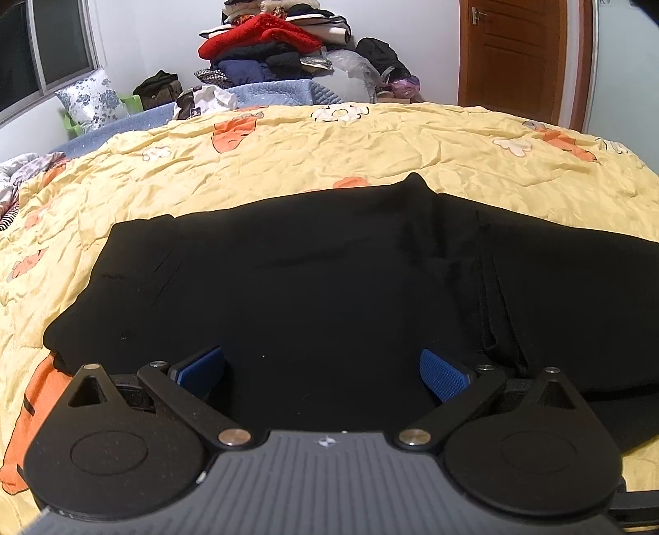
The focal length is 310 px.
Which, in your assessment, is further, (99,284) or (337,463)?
(99,284)

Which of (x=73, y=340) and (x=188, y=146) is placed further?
(x=188, y=146)

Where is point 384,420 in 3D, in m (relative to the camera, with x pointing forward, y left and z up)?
(0.127, -0.025, -0.062)

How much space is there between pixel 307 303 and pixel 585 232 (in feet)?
0.813

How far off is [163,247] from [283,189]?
12.7 cm

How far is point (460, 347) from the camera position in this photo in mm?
150

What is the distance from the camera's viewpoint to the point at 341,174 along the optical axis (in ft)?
1.001

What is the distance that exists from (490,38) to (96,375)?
2580 millimetres

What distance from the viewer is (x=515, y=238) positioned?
0.668 feet

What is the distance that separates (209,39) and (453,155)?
1.931 m

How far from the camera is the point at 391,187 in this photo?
23.6 cm

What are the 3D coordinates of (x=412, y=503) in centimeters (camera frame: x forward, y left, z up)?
(4.1, -1.4, -3.7)

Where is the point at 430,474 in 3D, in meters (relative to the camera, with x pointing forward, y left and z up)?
(0.048, -0.019, -0.036)

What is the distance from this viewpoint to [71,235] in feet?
0.951

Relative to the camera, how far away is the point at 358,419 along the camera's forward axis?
130mm

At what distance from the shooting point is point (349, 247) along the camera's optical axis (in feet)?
0.682

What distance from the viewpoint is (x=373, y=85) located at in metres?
1.609

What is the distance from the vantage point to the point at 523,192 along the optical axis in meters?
0.257

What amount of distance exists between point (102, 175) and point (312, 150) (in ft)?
1.265

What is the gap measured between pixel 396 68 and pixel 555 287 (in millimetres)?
2036

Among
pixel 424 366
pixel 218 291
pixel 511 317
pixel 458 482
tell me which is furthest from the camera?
pixel 218 291

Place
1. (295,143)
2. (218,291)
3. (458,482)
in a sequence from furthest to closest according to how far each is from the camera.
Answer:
(295,143)
(218,291)
(458,482)

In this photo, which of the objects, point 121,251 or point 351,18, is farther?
point 351,18
